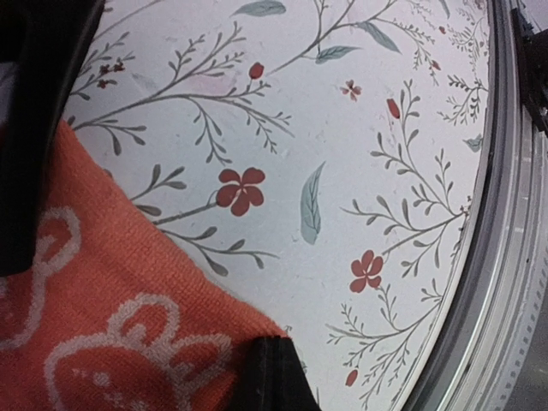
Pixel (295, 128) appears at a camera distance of 111 mm.
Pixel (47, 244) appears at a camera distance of 69 mm.
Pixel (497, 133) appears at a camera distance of 182 mm.
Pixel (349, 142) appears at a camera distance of 119 mm.
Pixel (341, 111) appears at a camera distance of 119 mm.
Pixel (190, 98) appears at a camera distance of 98 mm.
